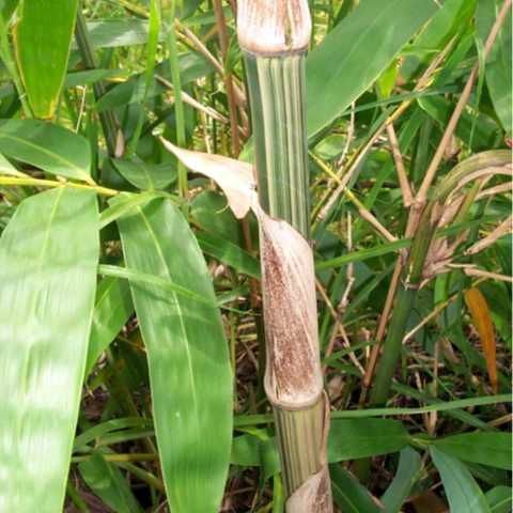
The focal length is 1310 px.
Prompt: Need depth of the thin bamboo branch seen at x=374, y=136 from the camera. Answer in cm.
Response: about 80.1 centimeters

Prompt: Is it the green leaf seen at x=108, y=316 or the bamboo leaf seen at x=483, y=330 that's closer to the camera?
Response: the green leaf

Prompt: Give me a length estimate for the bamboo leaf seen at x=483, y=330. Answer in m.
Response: about 0.078 meters

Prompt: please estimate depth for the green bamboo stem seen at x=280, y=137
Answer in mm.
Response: about 626 millimeters

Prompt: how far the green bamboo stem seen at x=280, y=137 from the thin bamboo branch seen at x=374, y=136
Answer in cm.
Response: about 18.6 centimeters

